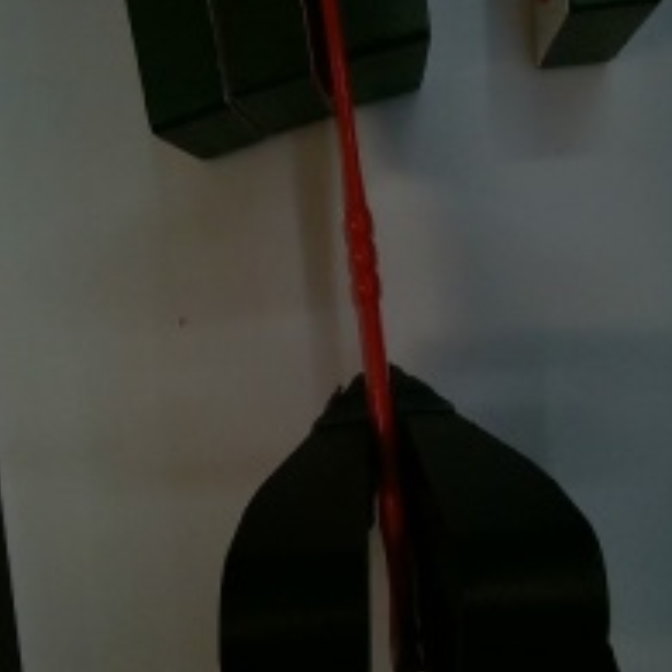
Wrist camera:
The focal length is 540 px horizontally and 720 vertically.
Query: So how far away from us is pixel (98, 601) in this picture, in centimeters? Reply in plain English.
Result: Pixel (98, 601) has a depth from the camera of 18.3 cm.
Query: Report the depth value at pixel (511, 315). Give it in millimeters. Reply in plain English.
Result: Measured from the camera, pixel (511, 315) is 158 mm away.
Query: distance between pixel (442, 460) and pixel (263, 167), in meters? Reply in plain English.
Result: Straight-line distance, pixel (442, 460) to pixel (263, 167): 0.098 m.
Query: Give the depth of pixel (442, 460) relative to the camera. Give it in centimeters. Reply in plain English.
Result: In camera coordinates, pixel (442, 460) has a depth of 9.4 cm.
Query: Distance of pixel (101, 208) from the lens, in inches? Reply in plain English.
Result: From the viewpoint of this photo, pixel (101, 208) is 6.8 in away.
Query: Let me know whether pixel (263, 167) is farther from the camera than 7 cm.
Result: Yes
